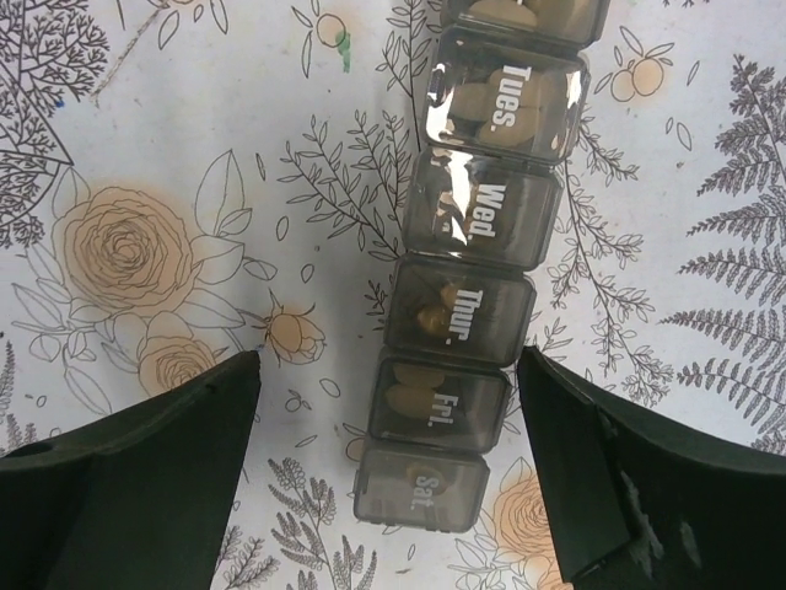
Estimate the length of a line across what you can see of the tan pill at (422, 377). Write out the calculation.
True size ≈ 1.4 cm
Endpoints: (395, 373), (443, 380)
Apparent size = √((443 − 395)² + (380 − 373)²) = 49 px
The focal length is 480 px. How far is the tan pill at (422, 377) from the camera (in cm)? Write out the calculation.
Distance = focal length × true size ÷ apparent size = 480 × 1.4 ÷ 49 = 13.7 cm
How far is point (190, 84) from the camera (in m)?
0.134
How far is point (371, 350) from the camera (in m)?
0.159
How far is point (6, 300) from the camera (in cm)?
14.6
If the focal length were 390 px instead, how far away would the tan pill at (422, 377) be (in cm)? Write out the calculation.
Distance = focal length × true size ÷ apparent size = 390 × 1.4 ÷ 49 = 11.1 cm
